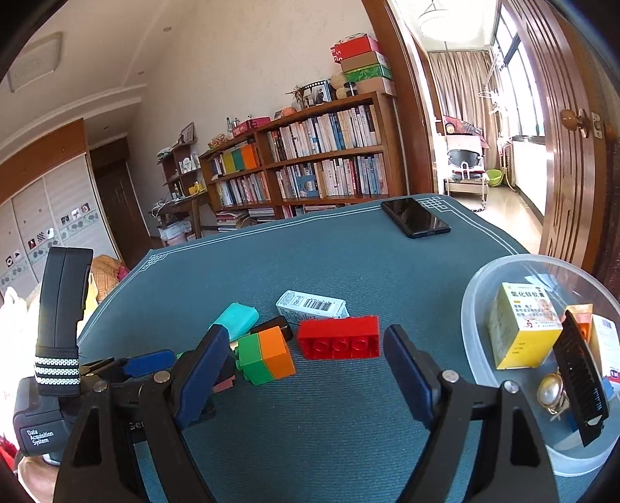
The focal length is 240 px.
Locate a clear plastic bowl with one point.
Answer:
[471,310]

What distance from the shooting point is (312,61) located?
3.408 ft

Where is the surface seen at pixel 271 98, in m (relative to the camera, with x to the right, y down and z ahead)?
(-0.230, -1.135, 1.322)

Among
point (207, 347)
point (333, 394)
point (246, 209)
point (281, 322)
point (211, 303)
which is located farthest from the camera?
point (246, 209)

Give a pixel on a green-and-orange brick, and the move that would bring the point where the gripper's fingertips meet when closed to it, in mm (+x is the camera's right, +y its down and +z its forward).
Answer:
(267, 354), offset (-30, 32, 41)

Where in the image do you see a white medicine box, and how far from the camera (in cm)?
[312, 306], 21.6 cm

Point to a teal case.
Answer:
(236, 319)

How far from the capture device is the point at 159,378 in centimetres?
6.6

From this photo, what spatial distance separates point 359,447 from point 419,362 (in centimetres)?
9.1

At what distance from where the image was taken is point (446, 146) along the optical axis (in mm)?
3164

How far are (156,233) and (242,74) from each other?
369.0 cm

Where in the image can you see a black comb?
(579, 377)

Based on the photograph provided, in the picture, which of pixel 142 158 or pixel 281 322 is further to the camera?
pixel 142 158

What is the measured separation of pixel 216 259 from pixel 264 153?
46.31 inches

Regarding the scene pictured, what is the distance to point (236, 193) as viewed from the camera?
1.823 m

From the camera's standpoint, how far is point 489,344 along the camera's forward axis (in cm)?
14.0

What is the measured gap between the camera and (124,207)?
148.32 inches

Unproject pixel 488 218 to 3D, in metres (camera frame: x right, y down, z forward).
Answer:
(2.077, -0.527, 2.085)

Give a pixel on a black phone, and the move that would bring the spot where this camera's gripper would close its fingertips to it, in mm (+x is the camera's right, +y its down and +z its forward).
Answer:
(415, 217), offset (188, -119, 247)

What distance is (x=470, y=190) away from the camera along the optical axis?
7.943 feet

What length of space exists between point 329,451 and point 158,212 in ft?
8.661

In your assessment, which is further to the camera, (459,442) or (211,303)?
(211,303)

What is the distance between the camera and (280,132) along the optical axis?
4.245 ft
